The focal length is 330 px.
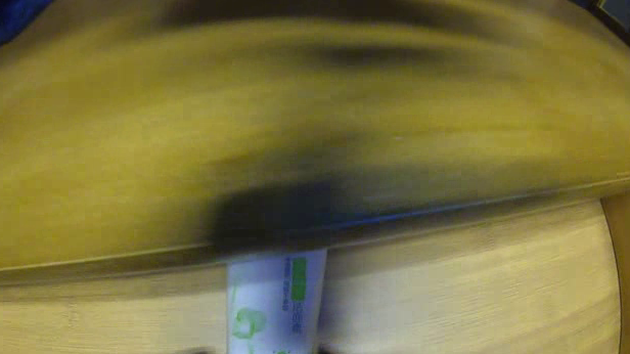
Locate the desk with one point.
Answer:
(412,108)

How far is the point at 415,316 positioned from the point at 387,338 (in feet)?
0.070

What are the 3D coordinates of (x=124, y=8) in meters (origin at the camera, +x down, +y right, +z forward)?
(-0.072, -0.060, 0.089)

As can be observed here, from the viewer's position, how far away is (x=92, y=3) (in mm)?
96

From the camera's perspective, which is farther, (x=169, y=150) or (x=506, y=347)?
(x=506, y=347)

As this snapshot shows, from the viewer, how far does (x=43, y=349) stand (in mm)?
131

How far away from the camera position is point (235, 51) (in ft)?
0.237

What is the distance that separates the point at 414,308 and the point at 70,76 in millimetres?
194

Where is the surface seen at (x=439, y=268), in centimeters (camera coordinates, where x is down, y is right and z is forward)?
(5.7, 7.5, 18.0)

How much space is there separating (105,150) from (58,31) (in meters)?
0.083

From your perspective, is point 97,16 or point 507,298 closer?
point 97,16

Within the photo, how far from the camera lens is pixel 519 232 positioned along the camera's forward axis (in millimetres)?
194

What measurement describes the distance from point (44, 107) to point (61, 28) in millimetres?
56

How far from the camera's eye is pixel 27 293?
145 millimetres

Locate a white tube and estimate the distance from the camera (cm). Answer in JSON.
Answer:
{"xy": [268, 343], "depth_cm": 11.3}

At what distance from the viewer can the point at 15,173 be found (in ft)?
0.177

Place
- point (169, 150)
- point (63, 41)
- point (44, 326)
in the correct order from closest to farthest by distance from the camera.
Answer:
point (169, 150) → point (63, 41) → point (44, 326)

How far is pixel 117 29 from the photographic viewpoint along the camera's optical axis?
81mm

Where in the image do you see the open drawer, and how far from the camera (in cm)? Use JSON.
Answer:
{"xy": [462, 333], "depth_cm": 16.3}

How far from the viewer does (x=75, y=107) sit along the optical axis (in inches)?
2.49
